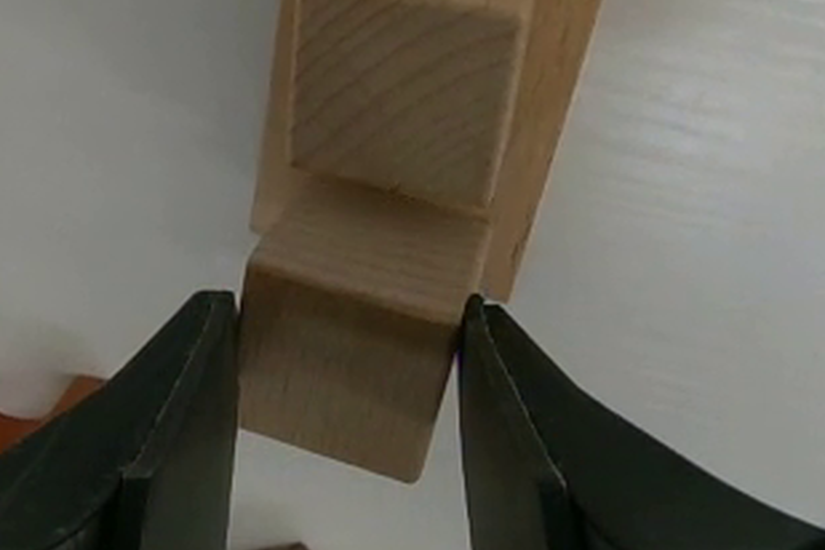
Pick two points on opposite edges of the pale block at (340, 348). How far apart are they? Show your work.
Physical span ≈ 3.8 cm
Edge pixels: (312, 449), (385, 192)
Span in pixels = √((385 − 312)² + (449 − 192)²) = 267 px
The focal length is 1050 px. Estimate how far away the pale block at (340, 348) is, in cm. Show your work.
Distance = focal length × physical span / span in pixels = 1050 × 3.8 / 267 = 14.9 cm
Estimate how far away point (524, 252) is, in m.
0.190
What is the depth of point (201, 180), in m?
0.211
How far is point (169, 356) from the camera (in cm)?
11.5
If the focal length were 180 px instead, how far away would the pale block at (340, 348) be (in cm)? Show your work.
Distance = focal length × physical span / span in pixels = 180 × 3.8 / 267 = 2.6 cm
